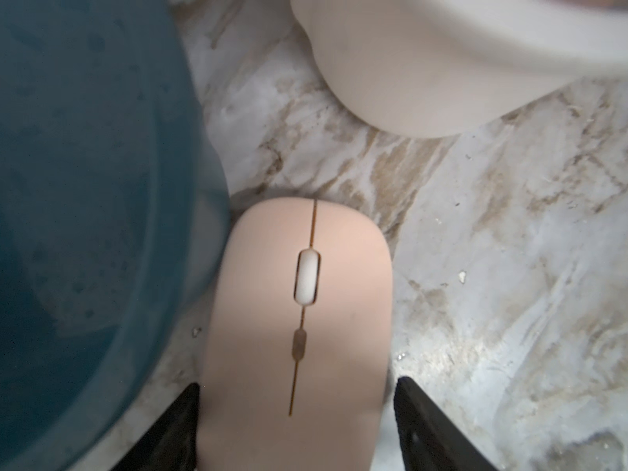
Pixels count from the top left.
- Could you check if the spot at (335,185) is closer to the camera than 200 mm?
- yes
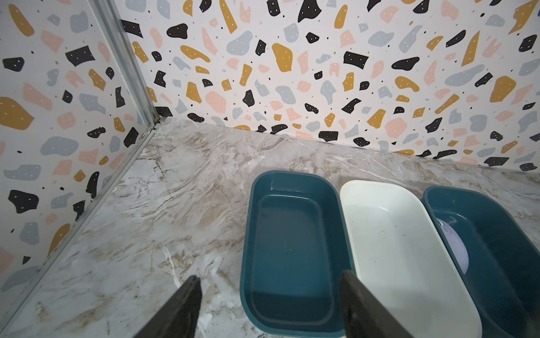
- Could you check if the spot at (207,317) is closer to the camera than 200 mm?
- no
